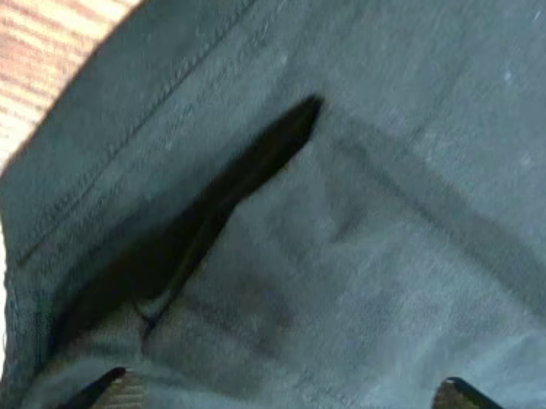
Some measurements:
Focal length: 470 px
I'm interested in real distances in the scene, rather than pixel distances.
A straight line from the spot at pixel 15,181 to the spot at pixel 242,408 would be 11 centimetres long.
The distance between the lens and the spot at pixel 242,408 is 17 centimetres.
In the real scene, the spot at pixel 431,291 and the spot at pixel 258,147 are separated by 8 centimetres, point to point.
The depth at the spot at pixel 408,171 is 15 centimetres.
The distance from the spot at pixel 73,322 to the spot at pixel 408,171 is 12 centimetres.
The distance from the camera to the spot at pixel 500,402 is 20 centimetres.
